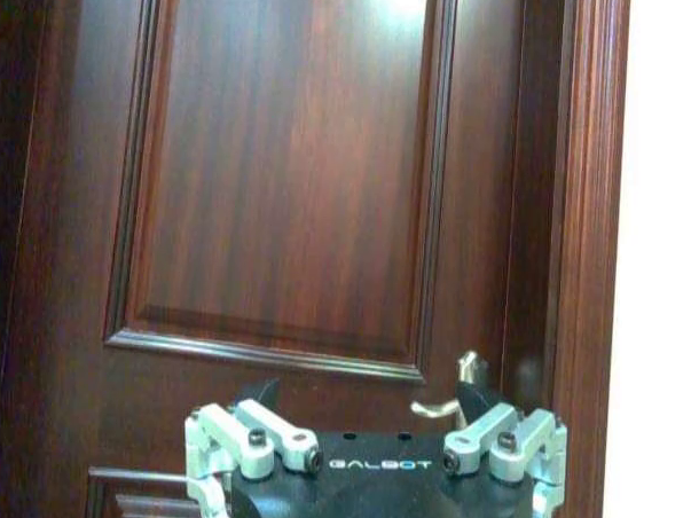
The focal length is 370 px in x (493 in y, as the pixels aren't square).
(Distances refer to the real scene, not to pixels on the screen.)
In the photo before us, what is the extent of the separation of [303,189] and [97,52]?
0.293m

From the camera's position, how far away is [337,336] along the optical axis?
508 mm

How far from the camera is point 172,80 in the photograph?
49.7 cm

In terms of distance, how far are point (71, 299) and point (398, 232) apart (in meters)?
0.425

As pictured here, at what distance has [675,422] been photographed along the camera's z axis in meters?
0.459

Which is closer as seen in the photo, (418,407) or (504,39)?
(418,407)

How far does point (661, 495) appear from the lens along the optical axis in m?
0.450

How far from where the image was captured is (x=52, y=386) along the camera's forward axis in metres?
0.455

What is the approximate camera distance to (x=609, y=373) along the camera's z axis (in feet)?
1.398

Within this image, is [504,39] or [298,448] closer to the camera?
[298,448]

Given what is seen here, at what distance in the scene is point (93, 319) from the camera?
0.465m

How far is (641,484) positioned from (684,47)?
16.83 inches

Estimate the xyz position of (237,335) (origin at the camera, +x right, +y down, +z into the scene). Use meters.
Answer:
(-0.141, 0.075, 0.491)

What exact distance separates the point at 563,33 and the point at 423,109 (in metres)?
0.188

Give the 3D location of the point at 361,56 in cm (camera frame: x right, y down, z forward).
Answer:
(2.4, -21.8, 53.4)

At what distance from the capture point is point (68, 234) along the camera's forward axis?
1.533 ft

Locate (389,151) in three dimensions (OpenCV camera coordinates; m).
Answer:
(0.063, -0.115, 0.532)

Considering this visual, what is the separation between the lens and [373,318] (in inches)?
20.28

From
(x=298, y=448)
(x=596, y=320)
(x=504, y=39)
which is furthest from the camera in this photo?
(x=504, y=39)

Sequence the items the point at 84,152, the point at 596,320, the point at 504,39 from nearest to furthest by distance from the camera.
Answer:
the point at 596,320
the point at 84,152
the point at 504,39

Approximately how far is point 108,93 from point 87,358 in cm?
25.4

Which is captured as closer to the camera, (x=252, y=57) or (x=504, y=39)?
(x=252, y=57)

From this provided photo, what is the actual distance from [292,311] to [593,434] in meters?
0.379
